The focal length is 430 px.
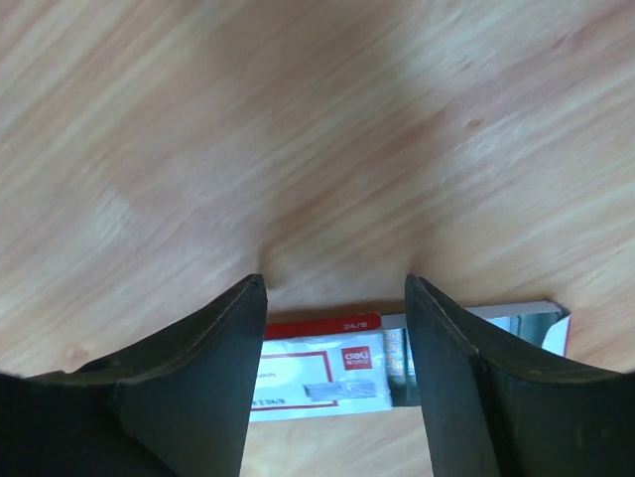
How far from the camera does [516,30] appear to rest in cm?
11.2

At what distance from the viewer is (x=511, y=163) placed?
127 millimetres

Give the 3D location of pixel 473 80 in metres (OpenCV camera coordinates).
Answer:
(0.045, -0.045, 0.119)

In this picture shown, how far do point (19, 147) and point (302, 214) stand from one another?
0.308 feet

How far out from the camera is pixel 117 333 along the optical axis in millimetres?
171

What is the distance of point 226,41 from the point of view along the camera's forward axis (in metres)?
0.121

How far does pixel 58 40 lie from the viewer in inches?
4.95

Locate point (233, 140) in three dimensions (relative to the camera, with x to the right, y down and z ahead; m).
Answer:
(-0.026, -0.030, 0.133)

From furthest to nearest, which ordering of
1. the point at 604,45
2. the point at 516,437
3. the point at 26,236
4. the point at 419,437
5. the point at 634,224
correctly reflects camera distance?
the point at 419,437, the point at 26,236, the point at 634,224, the point at 604,45, the point at 516,437

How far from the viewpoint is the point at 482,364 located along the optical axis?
0.239 feet

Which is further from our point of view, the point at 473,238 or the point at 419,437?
the point at 419,437

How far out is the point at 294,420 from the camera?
0.183 metres

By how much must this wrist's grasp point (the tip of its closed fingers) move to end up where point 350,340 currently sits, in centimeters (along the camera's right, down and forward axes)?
(1.0, 1.9, 0.3)

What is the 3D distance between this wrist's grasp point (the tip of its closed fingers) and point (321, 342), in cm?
2.1

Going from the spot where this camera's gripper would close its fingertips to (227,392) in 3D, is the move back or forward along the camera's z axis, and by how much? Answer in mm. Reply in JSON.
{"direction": "back", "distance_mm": 49}

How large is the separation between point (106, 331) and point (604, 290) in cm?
18.6

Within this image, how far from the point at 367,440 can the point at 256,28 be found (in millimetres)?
165

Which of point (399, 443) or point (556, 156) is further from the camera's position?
point (399, 443)

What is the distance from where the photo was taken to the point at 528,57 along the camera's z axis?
11.5 cm

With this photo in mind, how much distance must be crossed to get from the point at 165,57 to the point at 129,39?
1.1 cm

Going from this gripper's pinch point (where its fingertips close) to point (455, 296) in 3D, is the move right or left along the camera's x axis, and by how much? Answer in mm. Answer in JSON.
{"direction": "right", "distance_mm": 48}

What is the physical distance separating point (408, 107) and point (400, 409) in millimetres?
121

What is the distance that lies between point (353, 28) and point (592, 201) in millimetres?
91

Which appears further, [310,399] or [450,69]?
[310,399]

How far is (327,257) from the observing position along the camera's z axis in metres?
0.148

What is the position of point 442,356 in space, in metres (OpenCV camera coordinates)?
(0.030, 0.028, 0.100)

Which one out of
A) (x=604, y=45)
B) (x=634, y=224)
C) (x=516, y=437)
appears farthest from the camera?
(x=634, y=224)
